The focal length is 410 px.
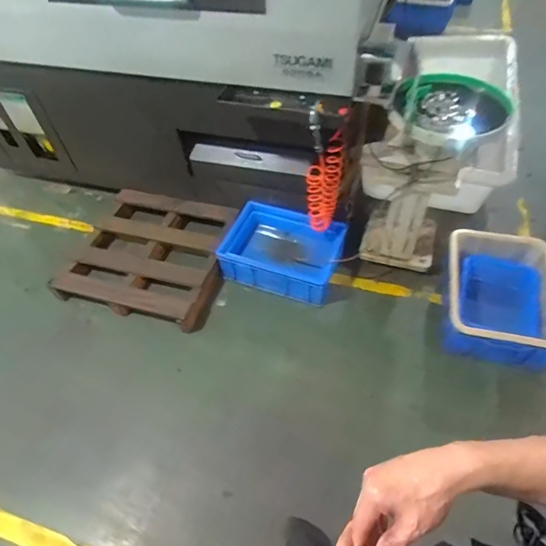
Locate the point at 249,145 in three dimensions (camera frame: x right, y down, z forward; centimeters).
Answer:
(-9.5, -51.4, 165.1)

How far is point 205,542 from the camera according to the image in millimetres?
1216

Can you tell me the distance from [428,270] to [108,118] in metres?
1.523

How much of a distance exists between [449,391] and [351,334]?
1.312 feet

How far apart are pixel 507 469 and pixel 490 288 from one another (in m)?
1.344

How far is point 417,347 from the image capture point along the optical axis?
1543mm

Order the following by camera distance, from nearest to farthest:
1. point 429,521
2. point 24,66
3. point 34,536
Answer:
point 429,521, point 34,536, point 24,66

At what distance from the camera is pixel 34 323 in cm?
178.4

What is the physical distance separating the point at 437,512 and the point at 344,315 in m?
1.222

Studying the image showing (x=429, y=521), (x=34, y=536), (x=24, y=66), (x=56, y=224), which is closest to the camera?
(x=429, y=521)

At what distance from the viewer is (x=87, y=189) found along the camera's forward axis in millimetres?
2145

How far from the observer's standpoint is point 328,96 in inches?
53.02

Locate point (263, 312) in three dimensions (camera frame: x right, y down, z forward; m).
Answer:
(-0.038, 0.161, 1.666)

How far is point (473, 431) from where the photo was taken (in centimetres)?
142.2

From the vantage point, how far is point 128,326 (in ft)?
5.405

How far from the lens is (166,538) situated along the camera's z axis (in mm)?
1214

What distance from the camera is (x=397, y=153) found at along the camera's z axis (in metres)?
1.400

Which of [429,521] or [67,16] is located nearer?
[429,521]

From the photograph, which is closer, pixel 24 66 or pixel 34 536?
pixel 34 536

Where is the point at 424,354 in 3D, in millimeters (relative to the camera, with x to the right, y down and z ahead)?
(567, 306, 1528)

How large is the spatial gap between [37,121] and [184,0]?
1049 mm

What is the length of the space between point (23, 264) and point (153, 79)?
1.098 metres

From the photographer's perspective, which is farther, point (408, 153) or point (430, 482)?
point (408, 153)
